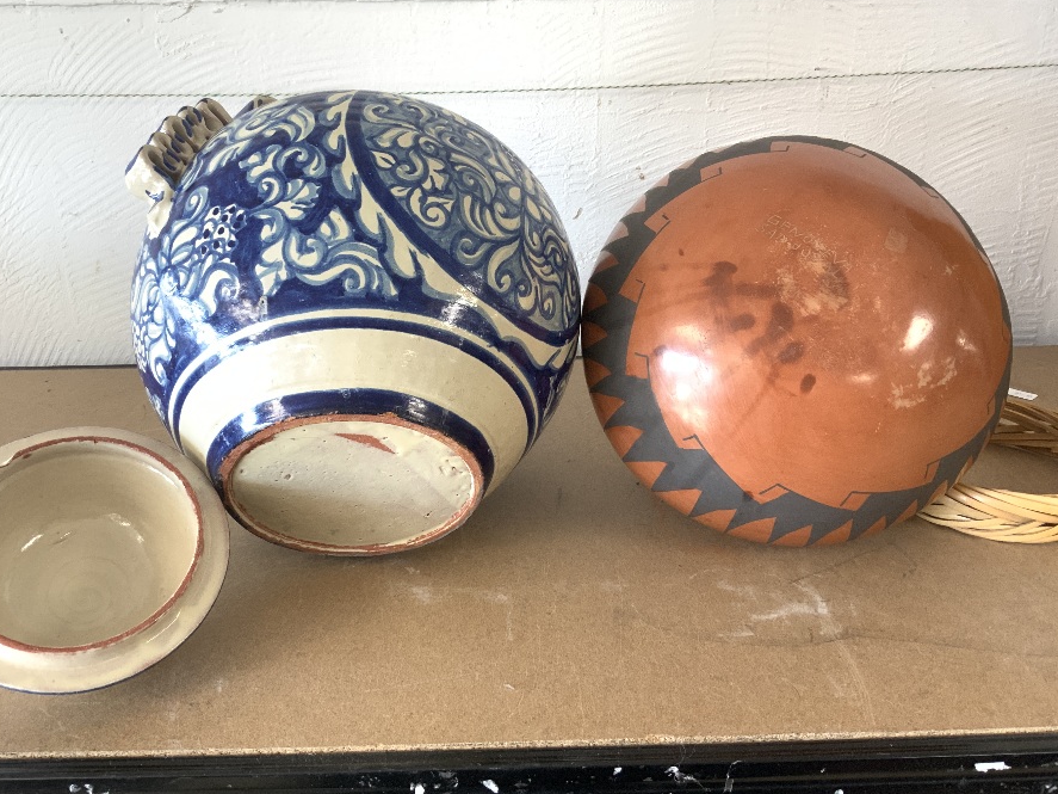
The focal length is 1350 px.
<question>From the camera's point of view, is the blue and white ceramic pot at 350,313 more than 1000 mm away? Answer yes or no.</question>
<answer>No.</answer>
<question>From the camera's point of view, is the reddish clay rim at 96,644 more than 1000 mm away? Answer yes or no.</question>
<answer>No.</answer>
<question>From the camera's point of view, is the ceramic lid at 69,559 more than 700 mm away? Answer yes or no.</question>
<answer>Yes.</answer>
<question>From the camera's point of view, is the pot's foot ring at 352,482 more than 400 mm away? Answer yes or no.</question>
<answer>Yes.</answer>
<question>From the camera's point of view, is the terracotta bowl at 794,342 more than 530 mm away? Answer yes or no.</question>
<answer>Yes.</answer>
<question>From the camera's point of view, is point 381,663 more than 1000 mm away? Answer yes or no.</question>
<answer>No.</answer>
